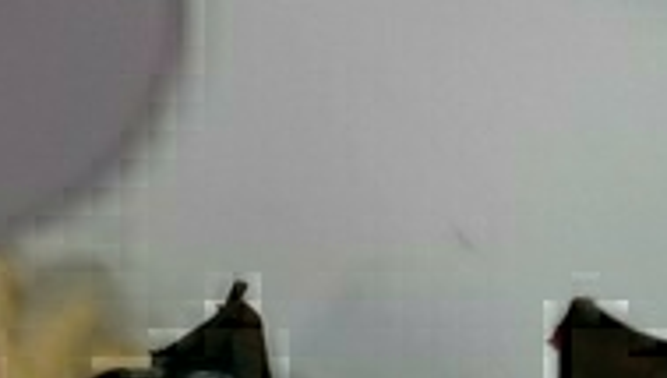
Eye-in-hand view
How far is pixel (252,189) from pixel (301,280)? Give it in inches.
2.0 inches.
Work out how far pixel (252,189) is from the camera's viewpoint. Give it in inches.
20.7 inches.
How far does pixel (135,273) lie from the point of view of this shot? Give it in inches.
20.4 inches.
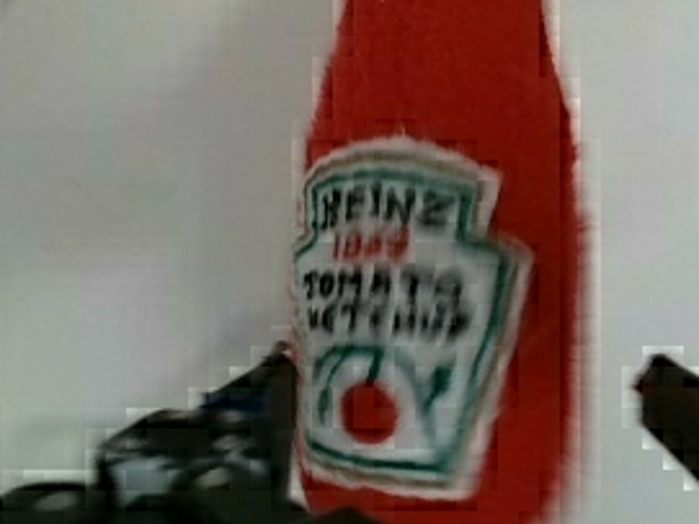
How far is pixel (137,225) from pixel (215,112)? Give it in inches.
1.5 inches.
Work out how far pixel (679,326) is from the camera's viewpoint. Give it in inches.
8.8 inches.
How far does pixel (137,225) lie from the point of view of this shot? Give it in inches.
8.5 inches.
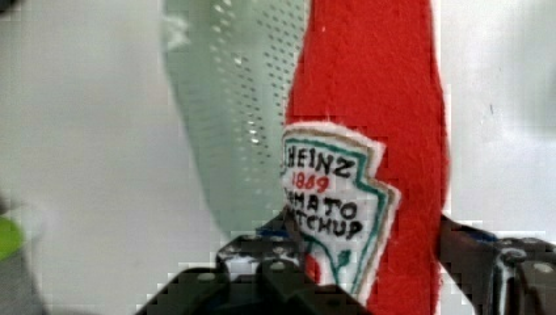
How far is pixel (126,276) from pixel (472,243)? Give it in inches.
10.0 inches.
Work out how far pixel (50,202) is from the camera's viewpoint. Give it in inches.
11.9 inches.
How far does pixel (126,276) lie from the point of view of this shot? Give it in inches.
11.8 inches.
